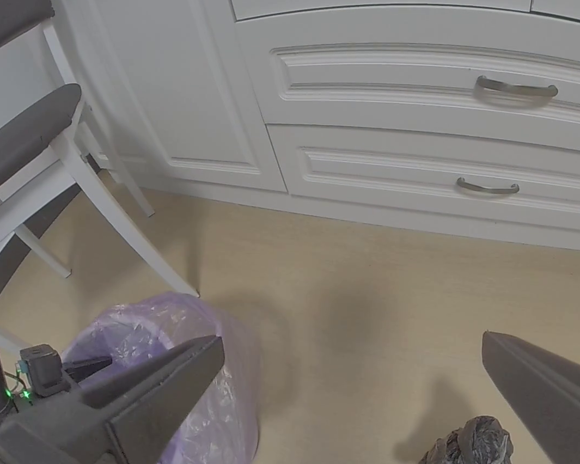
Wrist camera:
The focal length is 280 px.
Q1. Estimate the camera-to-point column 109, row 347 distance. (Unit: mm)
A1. It's 339mm away.

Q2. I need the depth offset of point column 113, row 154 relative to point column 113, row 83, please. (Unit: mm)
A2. Looks like 104mm.

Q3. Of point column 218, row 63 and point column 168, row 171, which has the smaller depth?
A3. It looks like point column 218, row 63 is nearer.

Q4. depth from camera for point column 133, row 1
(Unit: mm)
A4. Maybe 385mm.

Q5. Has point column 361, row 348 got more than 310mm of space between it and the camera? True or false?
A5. True

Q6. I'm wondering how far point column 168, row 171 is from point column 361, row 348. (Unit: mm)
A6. Around 669mm, point to point.

